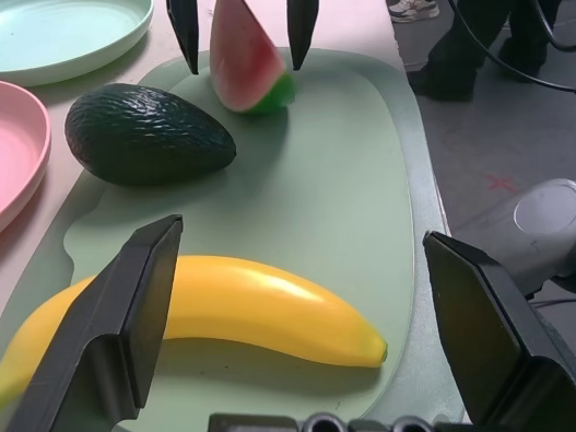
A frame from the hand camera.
Tell me the distance from the viewpoint to the point at (256, 60). (in centimetres) -> 25.1
From the camera's viewpoint, is the point at (474, 382) closer in than the point at (38, 352)? -> Yes.
Give the depth of the point at (462, 45) relative to the camera. (in centimetres) -> 140.1
Give the depth of the point at (537, 201) relative to the camera. (in centimetres) -> 42.0
The point at (192, 0): less than 13cm from camera? -> No.
Find the depth of the point at (108, 152). (in centimetres) -> 21.7
What is the distance between the point at (537, 201) and the point at (108, 152), measured point to point? (in centimetres) -> 38.7
